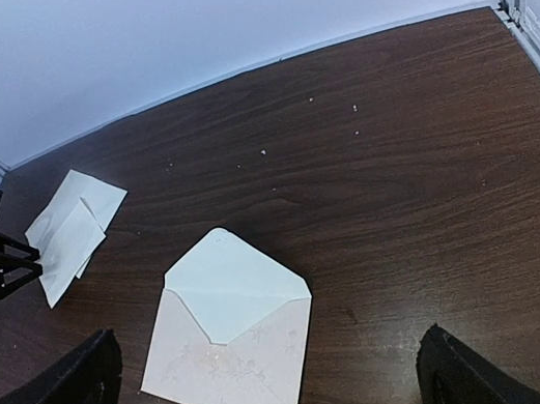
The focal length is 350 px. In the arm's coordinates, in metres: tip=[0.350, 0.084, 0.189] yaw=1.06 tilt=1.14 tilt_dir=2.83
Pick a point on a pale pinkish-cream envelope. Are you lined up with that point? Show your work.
Pale pinkish-cream envelope: at (231, 326)
Spot straight below the gripper: (373, 381)
Gap right in the picture ~ -0.117 m
Gap up in the picture ~ 0.059 m
Picture right, in the arm's axes = (cos(yaw), sin(yaw)) = (cos(1.06), sin(1.06)) = (0.489, 0.872)
Picture up, in the arm's axes = (-sin(yaw), cos(yaw)) = (-0.872, 0.489)
Move = gap right * picture right + gap up * picture up = -0.117 * (0.489, 0.872) + 0.059 * (-0.872, 0.489) = (-0.109, -0.073) m
New position = tip + move = (0.350, 0.084) + (-0.109, -0.073) = (0.241, 0.011) m
Distance to move = sqrt((-0.109)**2 + (-0.073)**2) = 0.131 m
Lined up (within 0.02 m)? 0.131 >= 0.02, so no
